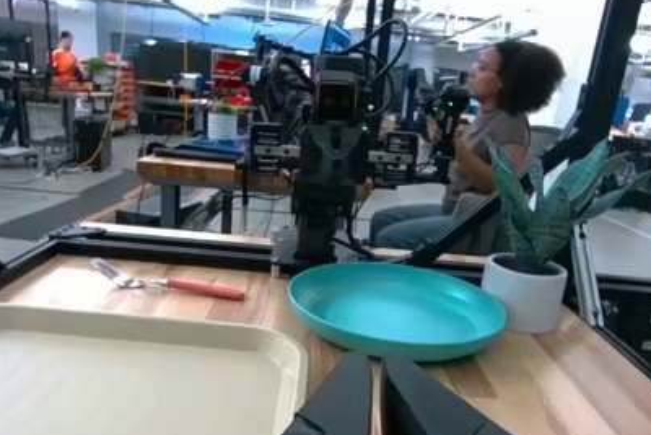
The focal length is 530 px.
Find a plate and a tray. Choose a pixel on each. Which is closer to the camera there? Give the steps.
Plate: at (388, 308), depth: about 66.3 cm
Tray: at (4, 395), depth: about 41.0 cm
Comparison: 41.0 < 66.3
Answer: tray
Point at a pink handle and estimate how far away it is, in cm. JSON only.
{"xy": [222, 292], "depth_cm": 65.4}
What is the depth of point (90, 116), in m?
5.037
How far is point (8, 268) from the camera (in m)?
0.624
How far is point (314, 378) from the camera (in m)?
0.490
